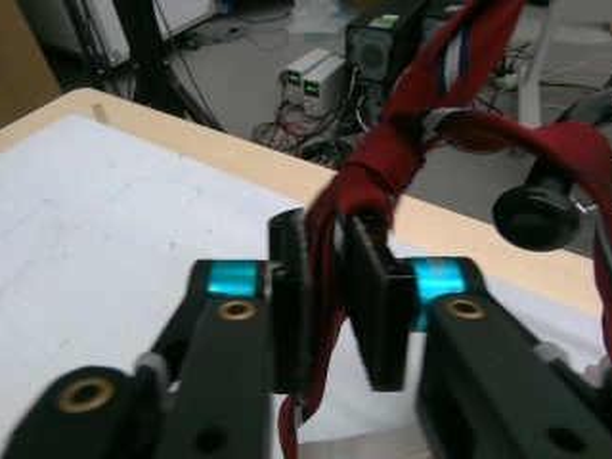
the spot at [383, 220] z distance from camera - 0.10 m
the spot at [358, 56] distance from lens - 1.41 m
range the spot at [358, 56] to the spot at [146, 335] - 1.34 m
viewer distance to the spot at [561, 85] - 1.69 m
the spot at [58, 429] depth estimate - 0.05 m
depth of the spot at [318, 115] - 1.60 m
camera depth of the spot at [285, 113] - 1.65 m
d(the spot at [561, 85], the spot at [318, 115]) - 0.97 m
